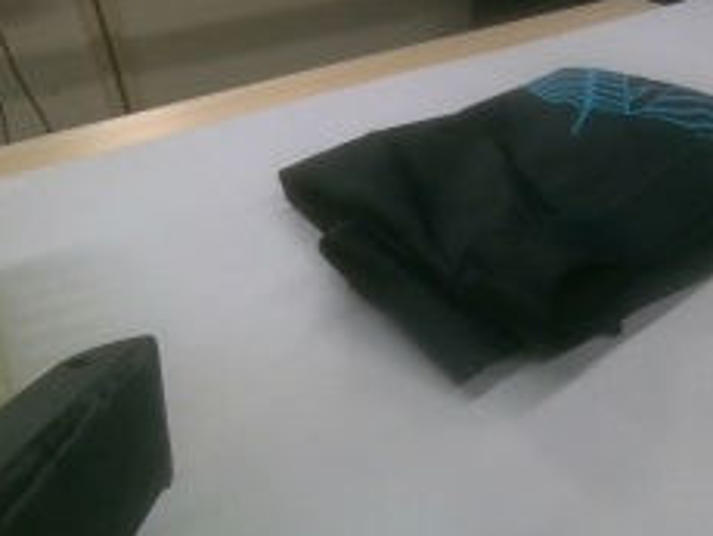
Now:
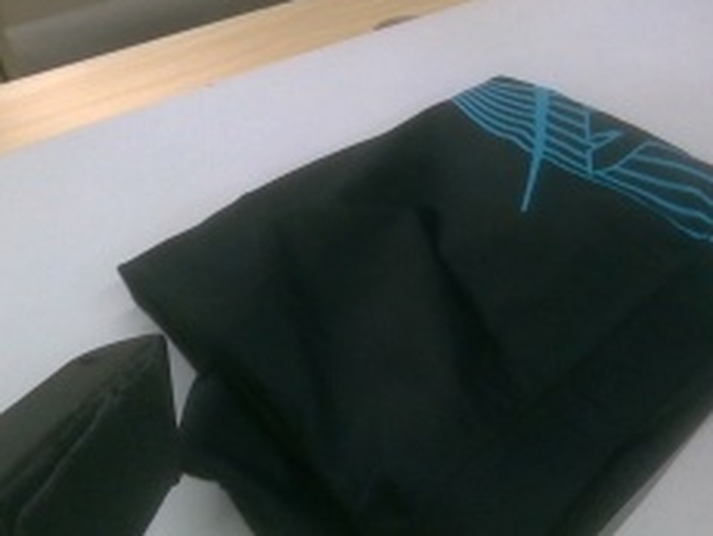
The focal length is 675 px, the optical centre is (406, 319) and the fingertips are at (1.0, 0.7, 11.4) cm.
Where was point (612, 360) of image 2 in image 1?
[637, 209]
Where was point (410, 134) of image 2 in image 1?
[492, 106]
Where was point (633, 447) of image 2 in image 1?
[655, 267]
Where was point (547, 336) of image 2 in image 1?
[589, 198]
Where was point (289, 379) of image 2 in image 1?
[403, 214]
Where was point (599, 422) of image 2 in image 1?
[626, 241]
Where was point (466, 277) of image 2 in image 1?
[532, 175]
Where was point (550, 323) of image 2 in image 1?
[592, 192]
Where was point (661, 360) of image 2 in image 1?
[675, 211]
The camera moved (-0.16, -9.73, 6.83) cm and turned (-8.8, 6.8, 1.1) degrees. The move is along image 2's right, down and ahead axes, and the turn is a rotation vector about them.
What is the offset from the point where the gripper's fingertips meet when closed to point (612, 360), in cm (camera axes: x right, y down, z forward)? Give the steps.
In image 1: (637, 209)
Lens distortion: small
Without the rotation = (637, 209) rotated by (8.8, -6.8, -1.1) degrees = (554, 101)
Disparity in y = 101 − 360 = -259 px
Pixels from centre = 101 − 319 = -218 px
Depth = (focal length × move down − pixels from centre × move ahead) / disparity = (675 × (-9.73) − (-218) × 6.83) / (-259) = (-6567.75 − (-1488.94)) / (-259) = -5078.81 / (-259) = 19.6 cm
Right of the camera = (x − centre x) × depth / focal length = (612 − 406) × 19.6 / 675 = 6.0 cm
Down from the camera = (y − centre y) × depth / focal length = (360 − 319) × 19.6 / 675 = 1.2 cm
Offset = (right, down, depth) − fingertips = (6.0, 1.2, 19.6) − (1.0, 0.7, 11.4) = (5.0, 0.5, 8.2) cm
Is that point where the fingertips would close? no
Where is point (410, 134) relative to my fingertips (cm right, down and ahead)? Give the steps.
In image 1: (492, 106)
Lens distortion: small
Without the rotation = (492, 106) rotated by (8.8, -6.8, -1.1) degrees = (409, -14)
Disparity in y = -14 − 134 = -148 px
Pixels from centre = -14 − 319 = -333 px
Depth = (focal length × move down − pixels from centre × move ahead) / disparity = (675 × (-9.73) − (-333) × 6.83) / (-148) = (-6567.75 − (-2274.39)) / (-148) = -4293.36 / (-148) = 29.0 cm
Right of the camera = (x − centre x) × depth / focal length = (410 − 406) × 29.0 / 675 = 0.2 cm
Down from the camera = (y − centre y) × depth / focal length = (134 − 319) × 29.0 / 675 = -7.9 cm
Offset = (right, down, depth) − fingertips = (0.2, -7.9, 29.0) − (1.0, 0.7, 11.4) = (-0.8, -8.6, 17.6) cm
Is that point where the fingertips would close? no
